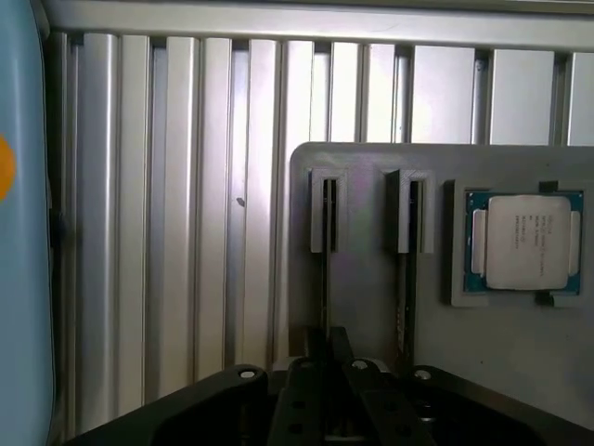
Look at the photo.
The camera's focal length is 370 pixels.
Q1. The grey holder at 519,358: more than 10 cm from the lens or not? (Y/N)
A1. Y

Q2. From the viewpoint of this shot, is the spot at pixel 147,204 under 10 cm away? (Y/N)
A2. N

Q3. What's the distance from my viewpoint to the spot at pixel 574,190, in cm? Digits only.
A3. 16.4

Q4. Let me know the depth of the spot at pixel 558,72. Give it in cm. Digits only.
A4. 18.4

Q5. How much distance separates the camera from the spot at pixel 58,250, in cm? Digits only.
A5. 18.1

